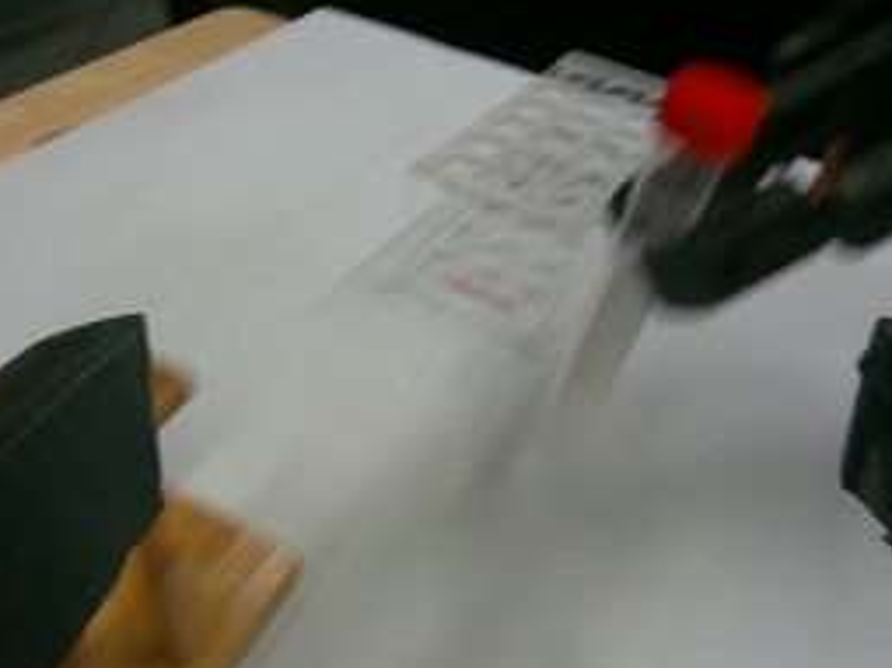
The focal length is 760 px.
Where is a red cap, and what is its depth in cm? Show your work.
Position in the image: (715, 103)
Opposite edges: (670, 88), (758, 132)
Apparent size = sqrt((758 - 670)^2 + (132 - 88)^2) = 98 px
True size: about 2.1 cm
Depth = focal length * true size / apparent size = 760 * 2.1 / 98 = 16.3 cm
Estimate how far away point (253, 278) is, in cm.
37.6
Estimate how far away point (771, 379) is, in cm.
35.2
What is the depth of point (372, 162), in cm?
46.4
